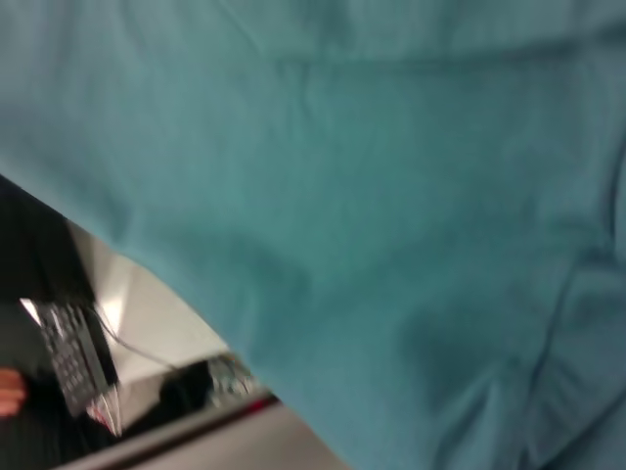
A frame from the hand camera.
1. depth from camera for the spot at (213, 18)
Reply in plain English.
The distance between the lens and the spot at (213, 18) is 27cm.
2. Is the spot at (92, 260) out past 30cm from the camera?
Yes.
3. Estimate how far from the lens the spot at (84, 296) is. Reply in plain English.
From where the picture was taken, the spot at (84, 296) is about 70cm away.
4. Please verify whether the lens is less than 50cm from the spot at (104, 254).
No.
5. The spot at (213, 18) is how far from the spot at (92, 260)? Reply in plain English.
A straight line from the spot at (92, 260) to the spot at (213, 18) would be 52cm long.
